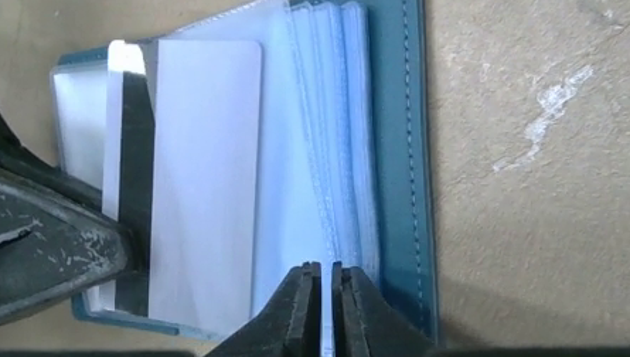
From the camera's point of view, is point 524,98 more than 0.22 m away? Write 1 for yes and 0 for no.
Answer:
0
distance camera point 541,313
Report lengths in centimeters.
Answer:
13.3 cm.
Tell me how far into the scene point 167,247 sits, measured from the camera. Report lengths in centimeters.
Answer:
19.4 cm.
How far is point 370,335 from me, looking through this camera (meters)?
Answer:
0.097 m.
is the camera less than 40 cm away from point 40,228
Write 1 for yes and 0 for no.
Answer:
1
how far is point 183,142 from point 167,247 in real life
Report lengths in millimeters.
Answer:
33 mm.
